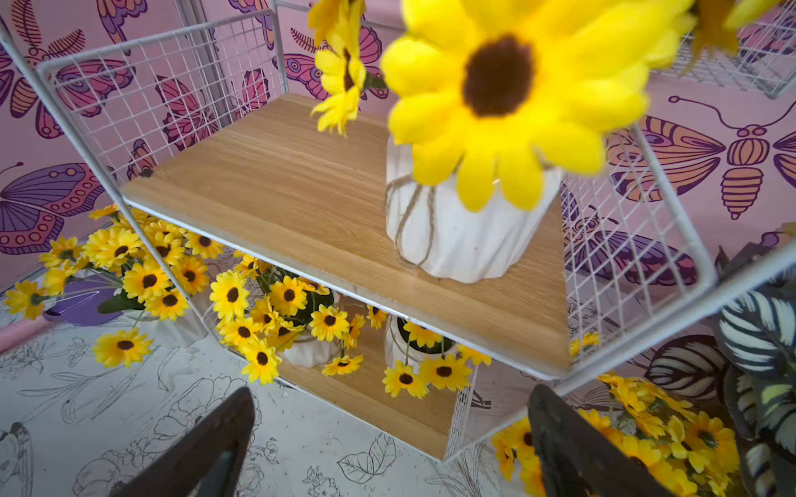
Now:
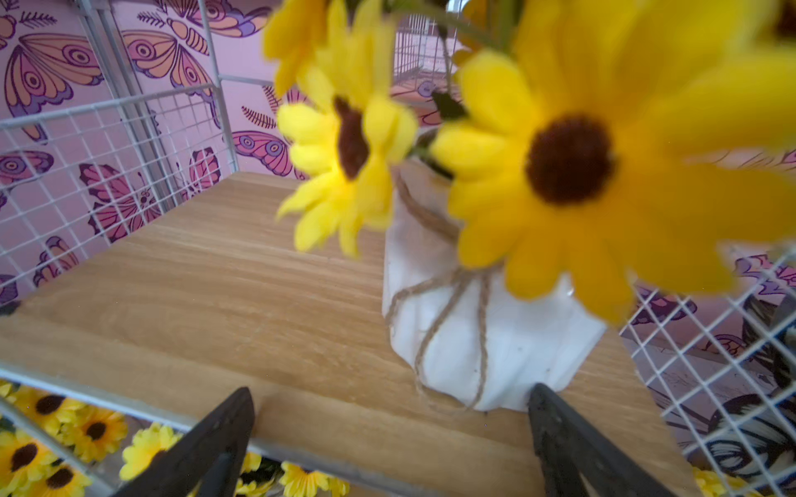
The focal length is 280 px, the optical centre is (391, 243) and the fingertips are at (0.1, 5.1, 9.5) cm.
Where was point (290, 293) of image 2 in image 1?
[323, 188]
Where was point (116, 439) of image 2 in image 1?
[202, 284]
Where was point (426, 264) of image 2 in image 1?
[406, 166]
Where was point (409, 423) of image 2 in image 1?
[390, 270]
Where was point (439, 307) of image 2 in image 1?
[410, 197]
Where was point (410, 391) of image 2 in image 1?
[394, 255]
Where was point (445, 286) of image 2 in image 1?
[412, 181]
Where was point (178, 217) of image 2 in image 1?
[244, 126]
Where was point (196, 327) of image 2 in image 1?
[261, 201]
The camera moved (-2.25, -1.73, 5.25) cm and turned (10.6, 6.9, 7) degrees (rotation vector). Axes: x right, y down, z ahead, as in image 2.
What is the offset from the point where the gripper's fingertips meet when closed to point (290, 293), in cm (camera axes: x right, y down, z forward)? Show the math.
Match in image 1: (323, 188)
Lens distortion: small, but non-square pixels can throw off triangulation
Depth by eye ≈ 15.1 cm
Right of the camera ≈ -5.5 cm
Down from the camera ≈ 2.5 cm
Offset = (right, down, depth) - fingertips = (-5.5, 2.5, 15.1) - (0.1, 5.1, 9.5) = (-5.6, -2.6, 5.6) cm
Would the fingertips close on that exact spot? no
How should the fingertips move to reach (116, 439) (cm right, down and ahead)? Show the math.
Match in image 1: (202, 284)
Lens distortion: small, but non-square pixels can throw off triangulation
Depth by eye ≈ 21.0 cm
Right of the camera ≈ -20.7 cm
Down from the camera ≈ 13.7 cm
Offset = (right, down, depth) - fingertips = (-20.7, 13.7, 21.0) - (0.1, 5.1, 9.5) = (-20.8, 8.6, 11.5) cm
Would the fingertips close on that exact spot? no
